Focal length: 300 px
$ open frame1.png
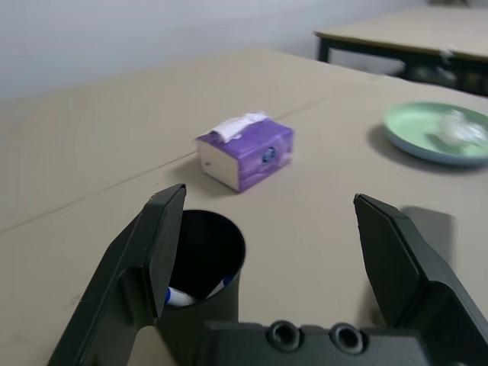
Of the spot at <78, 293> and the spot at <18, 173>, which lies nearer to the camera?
The spot at <78, 293> is nearer the lens.
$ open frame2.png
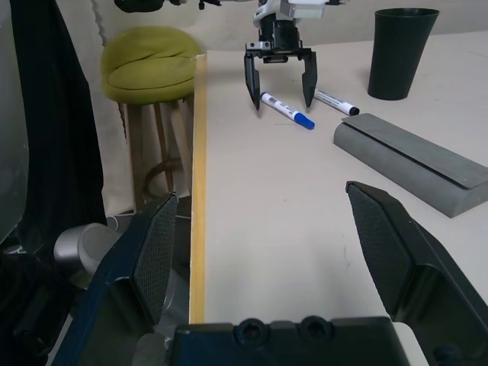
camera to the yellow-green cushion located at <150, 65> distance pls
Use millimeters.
It's about 895mm away.
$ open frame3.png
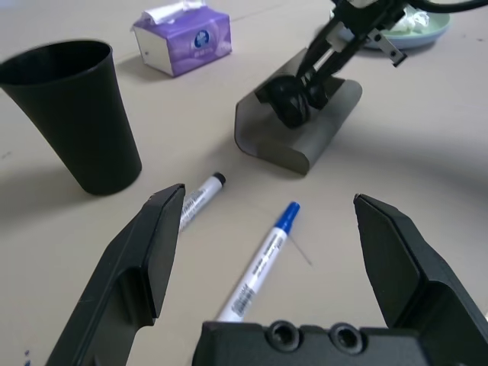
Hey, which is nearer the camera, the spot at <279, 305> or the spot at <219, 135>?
It looks like the spot at <279, 305> is nearer.
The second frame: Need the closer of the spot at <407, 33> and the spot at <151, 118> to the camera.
The spot at <407, 33>, I think.
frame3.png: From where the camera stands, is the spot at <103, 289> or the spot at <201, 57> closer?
Should be the spot at <103, 289>.
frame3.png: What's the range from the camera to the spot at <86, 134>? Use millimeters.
It's 237mm away.
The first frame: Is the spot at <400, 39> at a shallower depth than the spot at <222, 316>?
Nope
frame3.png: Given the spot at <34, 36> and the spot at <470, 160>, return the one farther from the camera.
The spot at <34, 36>, by depth.
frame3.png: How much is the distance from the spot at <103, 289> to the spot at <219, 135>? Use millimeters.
~289mm
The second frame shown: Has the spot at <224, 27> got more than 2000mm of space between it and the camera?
Nope
